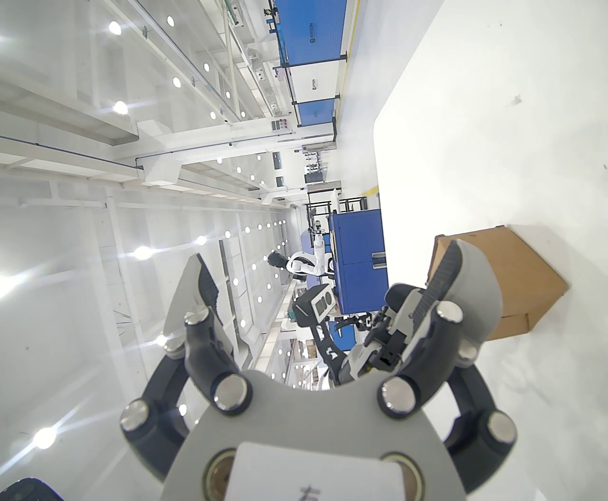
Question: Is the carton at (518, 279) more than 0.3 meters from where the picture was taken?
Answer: No.

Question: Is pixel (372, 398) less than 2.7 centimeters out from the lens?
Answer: No.

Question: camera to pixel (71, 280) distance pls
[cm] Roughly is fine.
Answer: 267 centimeters.

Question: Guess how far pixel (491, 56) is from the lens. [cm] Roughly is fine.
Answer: 23 centimeters.

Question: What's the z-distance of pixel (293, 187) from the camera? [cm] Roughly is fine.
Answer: 581 centimeters.

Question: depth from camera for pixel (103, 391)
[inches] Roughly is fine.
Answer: 109 inches.

